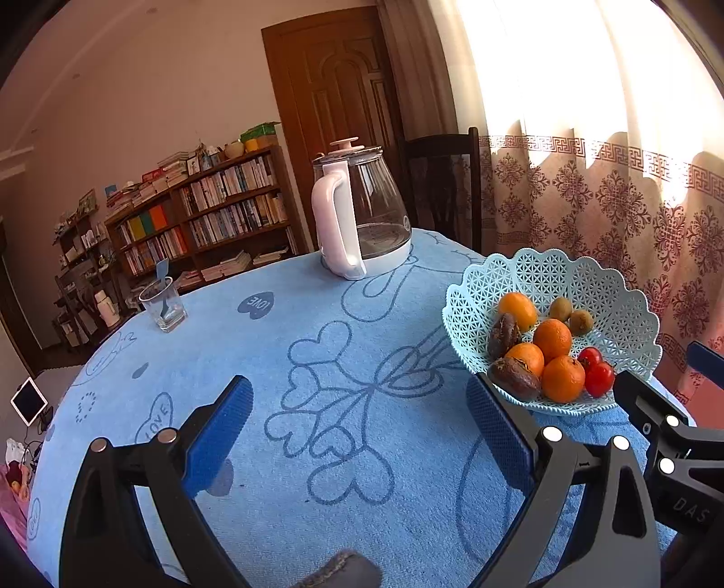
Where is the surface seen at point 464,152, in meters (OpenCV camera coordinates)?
(0.428, -0.594, 0.970)

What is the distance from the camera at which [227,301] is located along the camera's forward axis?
1.457 feet

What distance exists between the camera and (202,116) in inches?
56.74

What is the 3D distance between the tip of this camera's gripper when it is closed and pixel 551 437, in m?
0.09

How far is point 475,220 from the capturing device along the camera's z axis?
107.6cm

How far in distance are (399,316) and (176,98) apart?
231.3 cm

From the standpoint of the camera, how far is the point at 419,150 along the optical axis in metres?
1.12

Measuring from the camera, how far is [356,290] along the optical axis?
386 mm

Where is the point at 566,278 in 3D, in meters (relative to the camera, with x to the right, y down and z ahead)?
(0.235, -0.022, 0.252)

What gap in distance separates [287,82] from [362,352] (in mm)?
2009

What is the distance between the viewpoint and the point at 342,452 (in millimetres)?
188

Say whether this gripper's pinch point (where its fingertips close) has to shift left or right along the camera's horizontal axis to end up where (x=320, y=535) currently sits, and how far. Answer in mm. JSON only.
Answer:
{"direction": "left", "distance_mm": 25}

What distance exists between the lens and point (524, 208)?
93.1 cm

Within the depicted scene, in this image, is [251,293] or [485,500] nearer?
[485,500]

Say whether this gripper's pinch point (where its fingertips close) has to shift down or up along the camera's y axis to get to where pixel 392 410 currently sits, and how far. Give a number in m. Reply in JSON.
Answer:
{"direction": "down", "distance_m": 0.057}

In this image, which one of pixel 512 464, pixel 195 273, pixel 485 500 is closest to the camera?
pixel 512 464

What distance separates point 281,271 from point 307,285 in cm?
9.8

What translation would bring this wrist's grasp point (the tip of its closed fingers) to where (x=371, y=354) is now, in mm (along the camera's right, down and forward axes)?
(12, 22, 144)

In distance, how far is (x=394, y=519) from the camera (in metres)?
0.14

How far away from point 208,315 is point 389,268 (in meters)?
0.30

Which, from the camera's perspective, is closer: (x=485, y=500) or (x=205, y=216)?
(x=485, y=500)

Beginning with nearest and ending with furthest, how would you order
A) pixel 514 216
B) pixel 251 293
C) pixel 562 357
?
pixel 562 357
pixel 251 293
pixel 514 216

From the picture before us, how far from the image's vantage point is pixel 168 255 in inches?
72.00

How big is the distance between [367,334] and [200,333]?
0.852ft

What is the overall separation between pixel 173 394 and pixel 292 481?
19.6 centimetres

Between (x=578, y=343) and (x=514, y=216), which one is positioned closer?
(x=578, y=343)

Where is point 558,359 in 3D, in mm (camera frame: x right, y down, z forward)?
(155, 48, 173)
